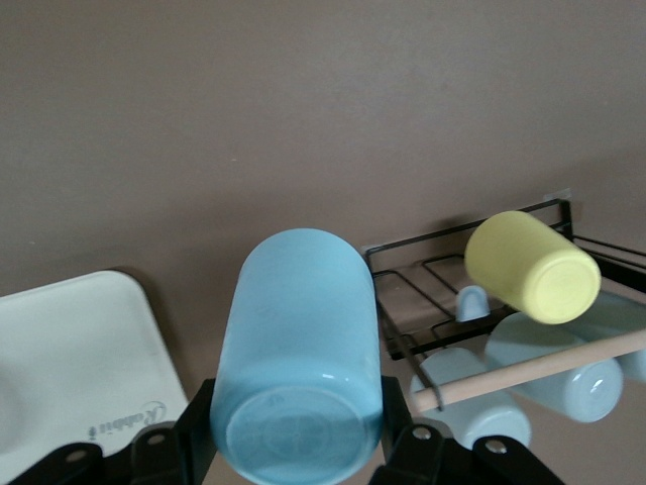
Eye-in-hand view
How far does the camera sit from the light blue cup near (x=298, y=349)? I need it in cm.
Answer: 12.3 centimetres
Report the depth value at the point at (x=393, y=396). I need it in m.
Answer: 0.138 metres
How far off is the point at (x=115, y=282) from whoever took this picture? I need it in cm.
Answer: 38.9 centimetres
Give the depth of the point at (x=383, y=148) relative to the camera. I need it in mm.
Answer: 392 millimetres
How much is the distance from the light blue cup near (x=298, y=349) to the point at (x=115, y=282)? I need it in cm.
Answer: 33.4 centimetres
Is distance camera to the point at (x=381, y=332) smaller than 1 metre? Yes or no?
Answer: Yes
